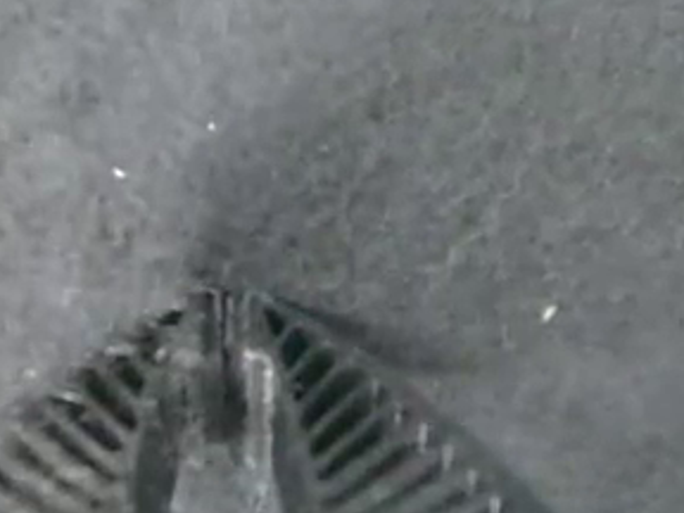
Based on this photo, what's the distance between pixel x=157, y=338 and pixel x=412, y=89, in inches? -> ~1.4 in
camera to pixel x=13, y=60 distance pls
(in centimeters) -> ~10.5 cm
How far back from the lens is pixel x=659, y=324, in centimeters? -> ~11.9 cm
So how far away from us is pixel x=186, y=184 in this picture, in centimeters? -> ~11.1 cm
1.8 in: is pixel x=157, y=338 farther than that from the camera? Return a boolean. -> True
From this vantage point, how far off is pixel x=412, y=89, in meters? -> ~0.107 m
